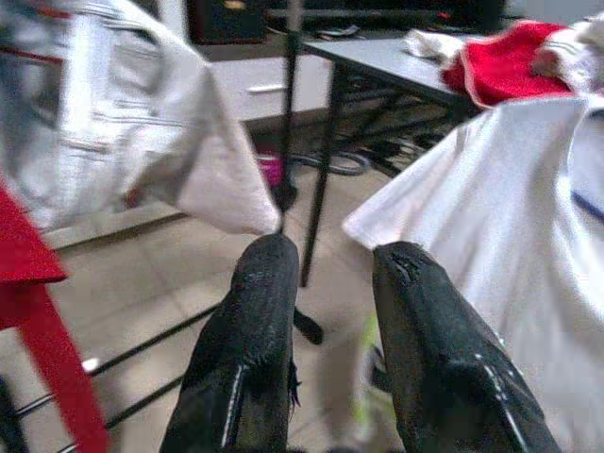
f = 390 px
Q1. The spot at (241, 339) — depth?
a) 0.038 m b) 0.062 m c) 0.024 m d) 0.100 m
A1. b) 0.062 m

Q2. Estimate the camera's range to the spot at (552, 176).
a) 0.329 m b) 0.555 m c) 0.935 m d) 1.577 m
A2. a) 0.329 m

Q3. Determine whether the spot at (2, 385) is positioned farther from the camera than the spot at (494, 121).
a) No b) Yes
A3. b) Yes

Q4. Depth to the spot at (243, 163), please.
a) 0.413 m b) 0.607 m c) 0.893 m
A4. b) 0.607 m

Q5. Ranking the spot at (211, 153) and the spot at (556, 322) by distance from the camera, which comes out farther?
a) the spot at (211, 153) b) the spot at (556, 322)
A5. a) the spot at (211, 153)

